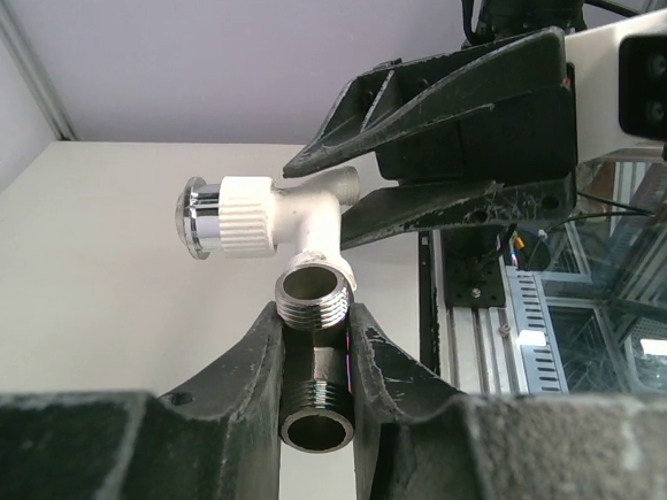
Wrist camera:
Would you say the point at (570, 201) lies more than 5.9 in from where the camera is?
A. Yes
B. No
A. Yes
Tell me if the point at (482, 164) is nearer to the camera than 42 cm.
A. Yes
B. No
A. Yes
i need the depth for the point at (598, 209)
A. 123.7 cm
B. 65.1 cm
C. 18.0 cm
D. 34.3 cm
B. 65.1 cm
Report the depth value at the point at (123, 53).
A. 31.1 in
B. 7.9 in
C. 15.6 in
A. 31.1 in
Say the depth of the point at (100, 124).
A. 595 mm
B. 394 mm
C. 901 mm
C. 901 mm
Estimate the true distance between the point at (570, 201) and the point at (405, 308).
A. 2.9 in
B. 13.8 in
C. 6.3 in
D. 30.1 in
B. 13.8 in
